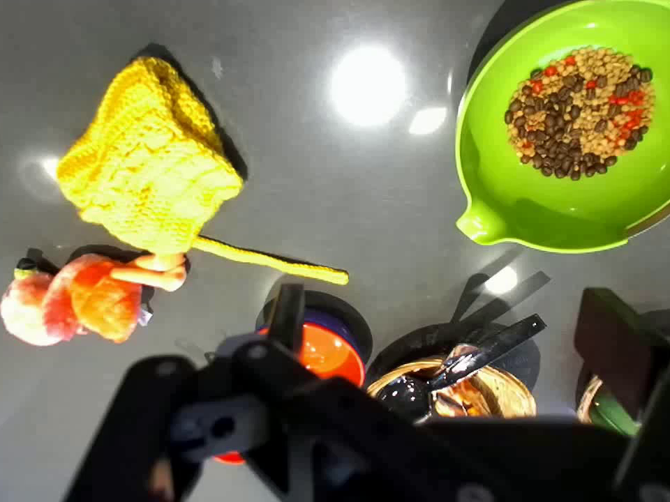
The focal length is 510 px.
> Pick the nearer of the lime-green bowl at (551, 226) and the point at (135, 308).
The lime-green bowl at (551, 226).
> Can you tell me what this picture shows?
A robot gripper hovers over a grey surface holding a yellow knitted item, a pink and orange plush toy, a green bowl of beans and grains, and several other containers, one with a black utensil in it.
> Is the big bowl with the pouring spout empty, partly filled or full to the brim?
Partly filled
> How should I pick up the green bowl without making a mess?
Keep it level so nothing spills
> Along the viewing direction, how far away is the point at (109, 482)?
79 millimeters.
